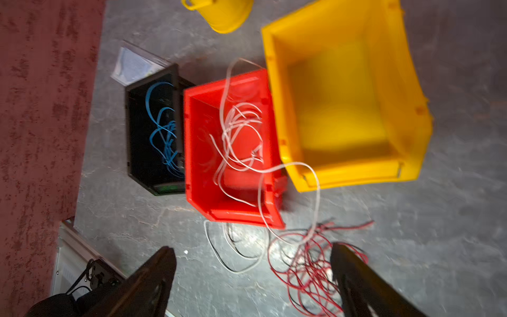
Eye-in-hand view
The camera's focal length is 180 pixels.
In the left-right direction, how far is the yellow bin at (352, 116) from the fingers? 129 mm right
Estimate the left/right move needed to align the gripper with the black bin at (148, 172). 182 mm left
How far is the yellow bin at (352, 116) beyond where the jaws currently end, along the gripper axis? 162 mm
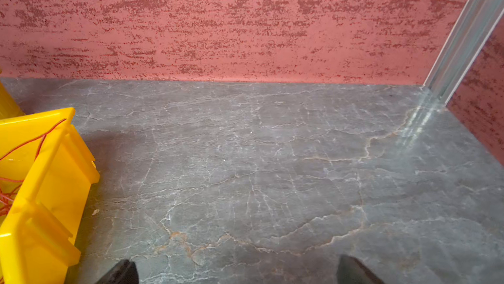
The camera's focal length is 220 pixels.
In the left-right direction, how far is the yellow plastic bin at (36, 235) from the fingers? 138 mm left
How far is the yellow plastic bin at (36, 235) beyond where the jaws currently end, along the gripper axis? 47 mm
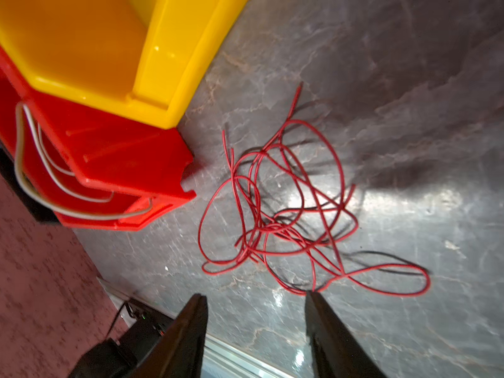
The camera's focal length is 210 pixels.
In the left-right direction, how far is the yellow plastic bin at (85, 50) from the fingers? 91 mm left
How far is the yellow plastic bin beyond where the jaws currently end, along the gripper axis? 68 mm
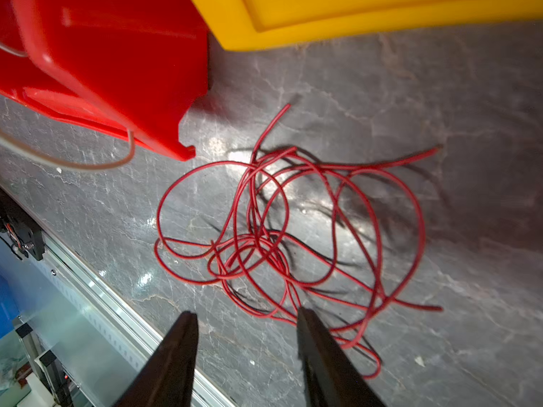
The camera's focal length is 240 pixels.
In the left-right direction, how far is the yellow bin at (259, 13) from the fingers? 4 mm right
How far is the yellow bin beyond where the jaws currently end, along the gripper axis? 21 mm
